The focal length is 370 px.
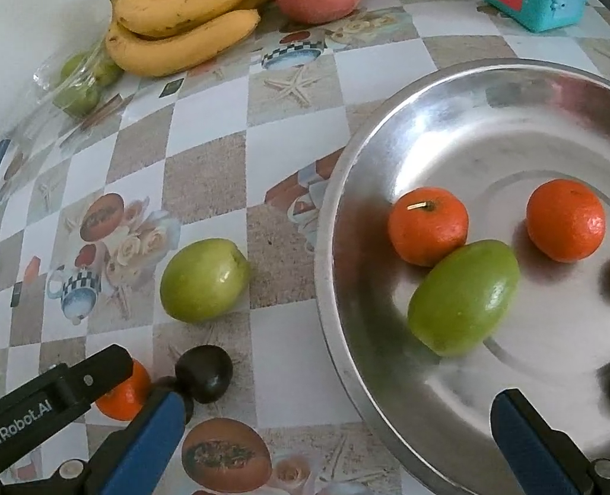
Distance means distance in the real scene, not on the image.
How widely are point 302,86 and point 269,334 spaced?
0.544 ft

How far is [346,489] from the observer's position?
0.439 feet

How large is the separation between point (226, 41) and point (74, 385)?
280 millimetres

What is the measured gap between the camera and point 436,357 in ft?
0.48

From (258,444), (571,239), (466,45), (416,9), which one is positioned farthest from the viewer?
(416,9)

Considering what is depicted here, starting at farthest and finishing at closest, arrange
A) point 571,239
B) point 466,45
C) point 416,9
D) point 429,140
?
point 416,9 → point 466,45 → point 429,140 → point 571,239

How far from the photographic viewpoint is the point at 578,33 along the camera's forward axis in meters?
0.20

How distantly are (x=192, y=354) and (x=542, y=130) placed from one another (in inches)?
8.83

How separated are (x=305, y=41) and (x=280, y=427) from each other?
26.9cm

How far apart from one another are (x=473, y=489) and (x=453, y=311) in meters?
0.07

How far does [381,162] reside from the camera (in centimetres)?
17.0

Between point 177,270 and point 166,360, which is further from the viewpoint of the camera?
point 166,360

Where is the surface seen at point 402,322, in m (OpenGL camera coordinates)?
(0.043, -0.033, -0.155)

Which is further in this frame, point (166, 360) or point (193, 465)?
point (166, 360)

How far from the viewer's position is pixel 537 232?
13.6 cm

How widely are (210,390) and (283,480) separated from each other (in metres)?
0.06

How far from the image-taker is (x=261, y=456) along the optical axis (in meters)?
0.15

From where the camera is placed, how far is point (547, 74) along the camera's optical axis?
15.5 cm

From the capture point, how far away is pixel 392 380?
13.4cm

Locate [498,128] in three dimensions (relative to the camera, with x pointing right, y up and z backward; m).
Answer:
(0.107, 0.070, -0.178)

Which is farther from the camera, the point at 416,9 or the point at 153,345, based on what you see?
the point at 416,9

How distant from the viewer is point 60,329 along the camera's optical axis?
22.7 centimetres

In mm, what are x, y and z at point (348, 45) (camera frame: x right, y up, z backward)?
(29, 153, -242)
